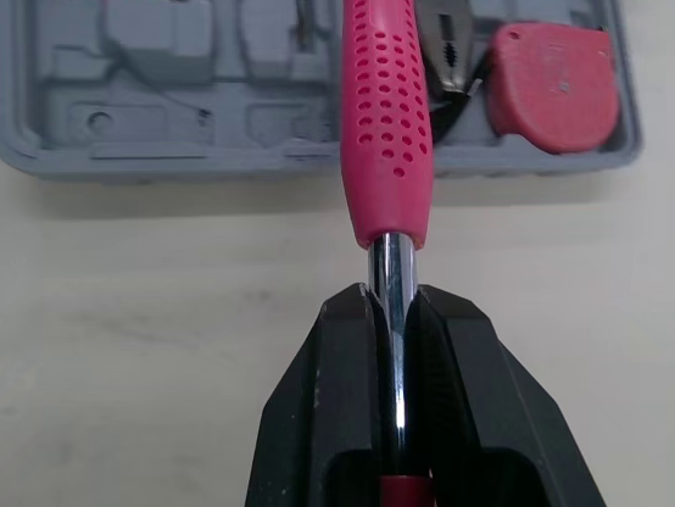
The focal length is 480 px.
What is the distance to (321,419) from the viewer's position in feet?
0.196

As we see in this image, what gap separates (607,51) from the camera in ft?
0.655

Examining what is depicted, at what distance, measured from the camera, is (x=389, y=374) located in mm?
83

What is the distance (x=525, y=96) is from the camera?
18.5 centimetres

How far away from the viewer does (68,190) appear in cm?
15.8

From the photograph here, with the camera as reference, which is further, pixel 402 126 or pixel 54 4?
pixel 54 4

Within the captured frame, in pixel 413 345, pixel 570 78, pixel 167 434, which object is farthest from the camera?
pixel 570 78

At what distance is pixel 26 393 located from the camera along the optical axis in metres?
0.149

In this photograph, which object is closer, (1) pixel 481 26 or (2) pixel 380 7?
(2) pixel 380 7

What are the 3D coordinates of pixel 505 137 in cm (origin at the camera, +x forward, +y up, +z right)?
(18.6, 4.6, 6.6)

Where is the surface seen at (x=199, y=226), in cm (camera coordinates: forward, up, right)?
(16.6, 0.9, -4.8)

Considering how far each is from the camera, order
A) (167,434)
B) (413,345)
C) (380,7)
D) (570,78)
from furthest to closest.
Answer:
1. (570,78)
2. (167,434)
3. (380,7)
4. (413,345)

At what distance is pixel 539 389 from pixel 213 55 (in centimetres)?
15.4

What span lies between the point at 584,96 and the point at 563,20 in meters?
0.040

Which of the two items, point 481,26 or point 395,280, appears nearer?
point 395,280

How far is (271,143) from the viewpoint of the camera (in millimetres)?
168

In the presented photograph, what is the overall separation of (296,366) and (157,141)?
0.118 metres

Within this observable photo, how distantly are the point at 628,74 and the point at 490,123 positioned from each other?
0.223ft

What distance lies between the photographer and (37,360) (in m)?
0.151

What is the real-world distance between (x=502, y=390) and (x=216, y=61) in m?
0.151

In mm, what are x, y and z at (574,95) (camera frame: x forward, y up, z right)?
(191, 65, 97)

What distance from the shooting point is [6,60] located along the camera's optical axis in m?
0.147

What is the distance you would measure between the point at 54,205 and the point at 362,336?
132mm
